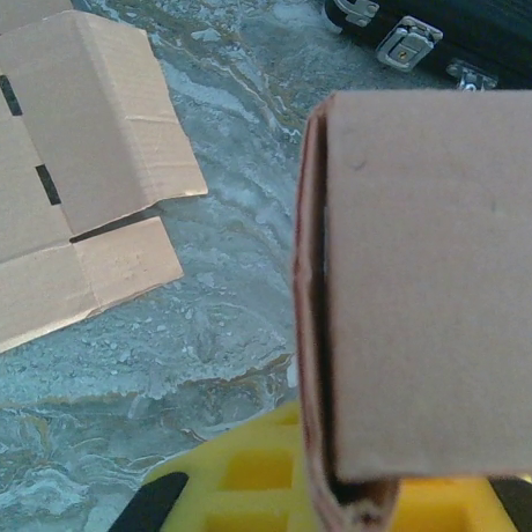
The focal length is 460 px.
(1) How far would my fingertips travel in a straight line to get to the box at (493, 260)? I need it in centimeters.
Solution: 5.7 centimetres
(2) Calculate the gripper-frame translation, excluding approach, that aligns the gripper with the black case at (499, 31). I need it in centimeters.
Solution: right: 9.4 centimetres; up: 7.6 centimetres
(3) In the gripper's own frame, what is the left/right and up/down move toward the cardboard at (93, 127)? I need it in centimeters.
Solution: left: 11.5 centimetres; up: 3.4 centimetres
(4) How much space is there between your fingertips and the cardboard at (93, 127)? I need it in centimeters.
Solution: 19.3 centimetres
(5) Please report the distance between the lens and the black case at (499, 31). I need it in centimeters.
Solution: 25.8 centimetres
